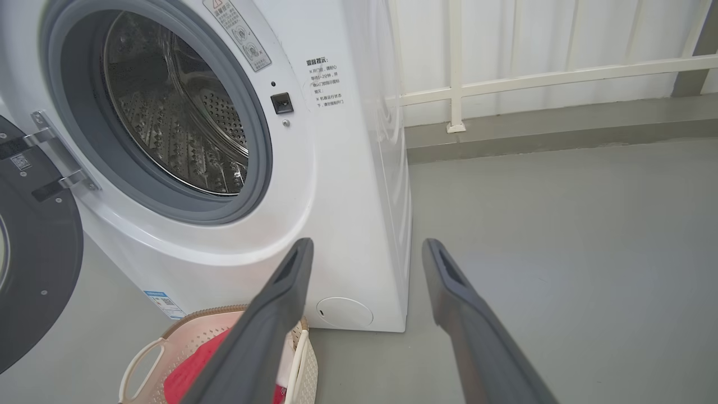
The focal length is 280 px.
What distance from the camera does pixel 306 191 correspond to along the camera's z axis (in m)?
0.362

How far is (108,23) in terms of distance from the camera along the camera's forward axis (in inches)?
13.69

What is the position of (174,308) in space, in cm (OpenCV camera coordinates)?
(-41.1, 24.5, 60.1)

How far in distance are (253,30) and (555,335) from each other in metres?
0.610

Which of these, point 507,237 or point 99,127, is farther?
point 507,237

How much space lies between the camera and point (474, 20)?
872 mm

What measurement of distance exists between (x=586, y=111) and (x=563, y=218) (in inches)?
22.83

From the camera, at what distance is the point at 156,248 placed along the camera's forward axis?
0.478 metres

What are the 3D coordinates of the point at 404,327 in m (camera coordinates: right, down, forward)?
(0.082, 0.227, 0.483)

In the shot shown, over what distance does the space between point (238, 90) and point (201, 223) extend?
245 millimetres

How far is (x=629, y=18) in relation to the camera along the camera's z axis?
793mm

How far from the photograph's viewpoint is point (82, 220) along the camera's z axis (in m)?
0.472

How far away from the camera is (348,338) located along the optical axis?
0.524m

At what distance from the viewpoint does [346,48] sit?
250 millimetres

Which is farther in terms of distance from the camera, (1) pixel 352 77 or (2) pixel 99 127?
(2) pixel 99 127

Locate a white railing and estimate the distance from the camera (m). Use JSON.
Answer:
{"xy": [507, 83], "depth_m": 0.923}

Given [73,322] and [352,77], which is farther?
[73,322]

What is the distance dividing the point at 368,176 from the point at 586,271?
20.27 inches
